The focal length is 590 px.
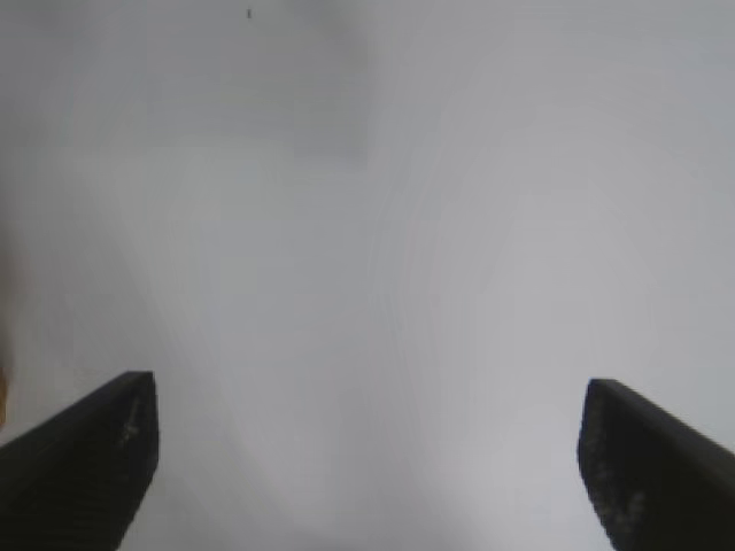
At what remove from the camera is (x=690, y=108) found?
231mm

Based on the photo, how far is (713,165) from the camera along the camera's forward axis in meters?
0.238

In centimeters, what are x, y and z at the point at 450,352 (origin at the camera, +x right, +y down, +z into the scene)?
(3.1, 3.9, 26.8)

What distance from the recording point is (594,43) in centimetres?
22.3

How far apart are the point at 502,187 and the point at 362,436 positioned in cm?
14.0

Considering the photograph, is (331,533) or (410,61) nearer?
(410,61)

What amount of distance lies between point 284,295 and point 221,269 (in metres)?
0.030

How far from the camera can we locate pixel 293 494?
0.300m

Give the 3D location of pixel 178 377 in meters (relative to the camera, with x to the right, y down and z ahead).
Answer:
(-0.097, 0.052, 0.273)

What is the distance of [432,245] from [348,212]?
39mm

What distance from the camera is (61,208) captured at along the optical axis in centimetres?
24.1

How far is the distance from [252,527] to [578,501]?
0.562 ft

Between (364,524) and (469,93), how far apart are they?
22.4cm

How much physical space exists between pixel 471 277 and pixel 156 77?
0.152 meters

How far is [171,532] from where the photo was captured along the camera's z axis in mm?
309

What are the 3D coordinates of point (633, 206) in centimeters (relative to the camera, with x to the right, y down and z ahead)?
(10.4, -2.6, 24.5)

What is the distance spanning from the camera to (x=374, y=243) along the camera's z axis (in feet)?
0.811

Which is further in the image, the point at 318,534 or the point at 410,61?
the point at 318,534

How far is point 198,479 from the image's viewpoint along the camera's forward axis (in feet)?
0.974

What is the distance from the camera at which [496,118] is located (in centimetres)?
23.3
